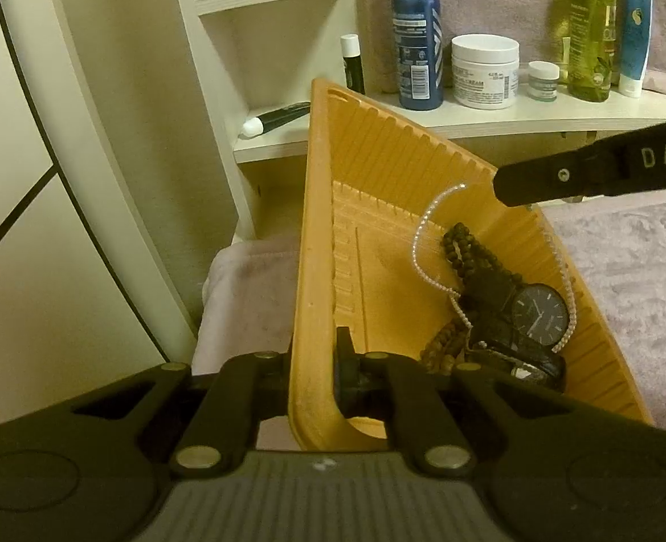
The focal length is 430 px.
Question: Tell which is farther away: pixel (77, 207) or pixel (509, 18).
Answer: That would be pixel (77, 207).

Question: Find the distance between pixel (454, 47) and the camera. Round it.
Answer: Roughly 12 inches from the viewpoint.

Question: How far back from the lens is pixel (90, 185)? Round it.
Answer: Approximately 16 inches.

Question: How much distance separates the camera from pixel (118, 79)? Round it.
Answer: Roughly 15 inches from the viewpoint.

